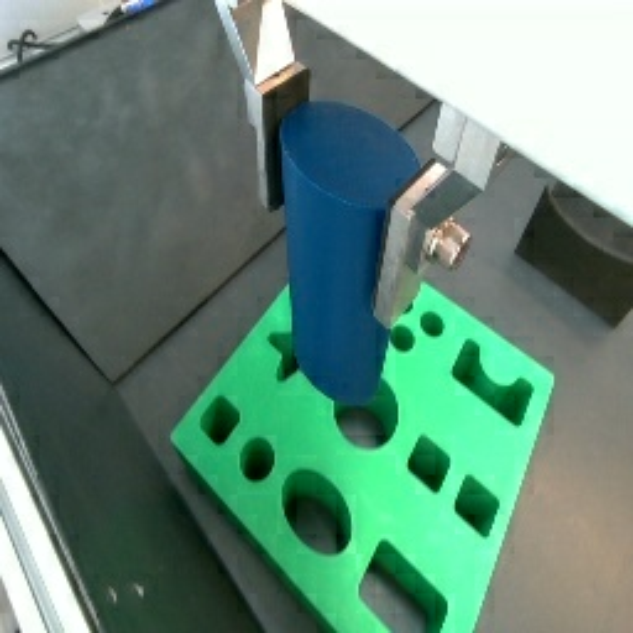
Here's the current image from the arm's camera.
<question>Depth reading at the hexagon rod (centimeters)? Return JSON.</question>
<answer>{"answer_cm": null}</answer>
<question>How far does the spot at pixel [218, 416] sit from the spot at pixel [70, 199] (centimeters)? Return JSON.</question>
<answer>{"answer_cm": 20.0}</answer>
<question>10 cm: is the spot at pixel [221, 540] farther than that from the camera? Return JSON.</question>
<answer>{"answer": true}</answer>
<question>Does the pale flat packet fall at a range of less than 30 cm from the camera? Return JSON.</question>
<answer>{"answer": null}</answer>
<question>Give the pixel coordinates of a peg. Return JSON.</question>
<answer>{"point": [335, 260]}</answer>
